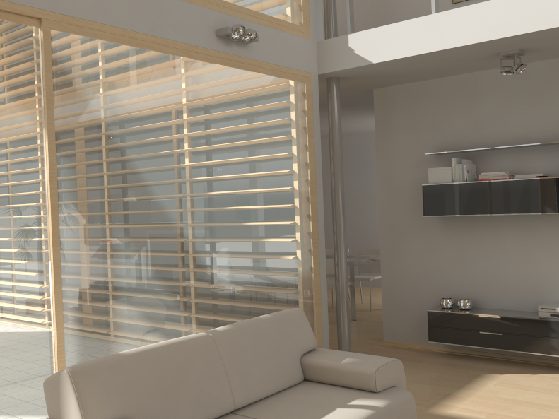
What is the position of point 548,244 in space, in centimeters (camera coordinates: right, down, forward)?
(239, 31, 561)

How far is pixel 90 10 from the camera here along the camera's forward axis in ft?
12.5

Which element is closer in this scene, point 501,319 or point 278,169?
point 278,169

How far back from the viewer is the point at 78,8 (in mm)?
3748

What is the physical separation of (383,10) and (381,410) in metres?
4.49

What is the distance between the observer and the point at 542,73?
220 inches

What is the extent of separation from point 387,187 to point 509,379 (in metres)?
2.26

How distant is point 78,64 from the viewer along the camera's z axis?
3737 mm

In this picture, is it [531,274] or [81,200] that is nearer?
[81,200]

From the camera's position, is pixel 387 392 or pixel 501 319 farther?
pixel 501 319

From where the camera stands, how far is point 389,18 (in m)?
6.49

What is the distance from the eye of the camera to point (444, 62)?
548 centimetres

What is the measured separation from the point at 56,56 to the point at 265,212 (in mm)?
2097

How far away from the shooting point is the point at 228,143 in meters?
4.77

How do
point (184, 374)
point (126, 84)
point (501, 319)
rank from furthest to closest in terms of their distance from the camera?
point (501, 319) → point (126, 84) → point (184, 374)

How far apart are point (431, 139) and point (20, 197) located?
4.12 meters

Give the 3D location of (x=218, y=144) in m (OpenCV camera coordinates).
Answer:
(-0.46, -0.49, 4.68)

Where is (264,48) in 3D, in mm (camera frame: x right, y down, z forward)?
(-122, -1323, 5140)

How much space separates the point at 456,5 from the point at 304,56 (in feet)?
5.46

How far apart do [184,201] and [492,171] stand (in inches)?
121

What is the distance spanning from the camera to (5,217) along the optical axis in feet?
11.1

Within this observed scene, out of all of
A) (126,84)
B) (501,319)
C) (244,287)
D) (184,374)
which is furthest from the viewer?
(501,319)

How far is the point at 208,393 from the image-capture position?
10.6 ft
